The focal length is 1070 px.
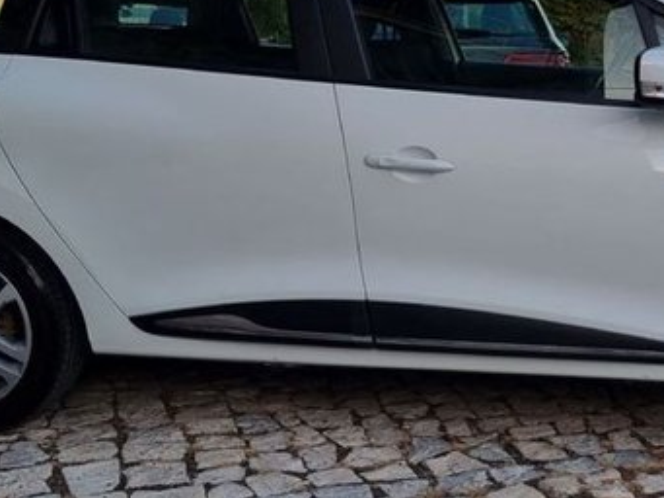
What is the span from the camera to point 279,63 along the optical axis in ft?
10.6

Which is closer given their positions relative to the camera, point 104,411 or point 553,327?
point 553,327

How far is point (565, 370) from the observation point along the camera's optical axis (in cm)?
314

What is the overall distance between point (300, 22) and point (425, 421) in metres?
1.36

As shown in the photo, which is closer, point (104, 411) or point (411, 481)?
point (411, 481)

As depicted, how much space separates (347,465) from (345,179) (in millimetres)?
858

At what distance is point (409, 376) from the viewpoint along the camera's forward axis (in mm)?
4000

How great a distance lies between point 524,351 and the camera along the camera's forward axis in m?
3.13

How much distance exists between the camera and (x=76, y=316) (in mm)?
3522

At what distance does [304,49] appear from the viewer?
3206 millimetres

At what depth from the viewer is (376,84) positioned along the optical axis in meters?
3.13

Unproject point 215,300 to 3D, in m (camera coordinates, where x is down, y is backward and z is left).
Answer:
(0.15, -3.35, 0.34)

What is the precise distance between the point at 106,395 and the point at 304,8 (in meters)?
1.62

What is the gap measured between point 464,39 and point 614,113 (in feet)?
1.72

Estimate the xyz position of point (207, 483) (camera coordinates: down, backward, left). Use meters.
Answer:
(0.67, -3.25, 0.35)

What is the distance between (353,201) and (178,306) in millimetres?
658

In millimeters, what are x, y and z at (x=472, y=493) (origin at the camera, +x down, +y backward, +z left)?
(683, -3066, -398)

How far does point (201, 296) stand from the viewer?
3359 millimetres

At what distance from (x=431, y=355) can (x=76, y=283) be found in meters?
1.12

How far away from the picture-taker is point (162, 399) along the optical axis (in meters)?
3.94
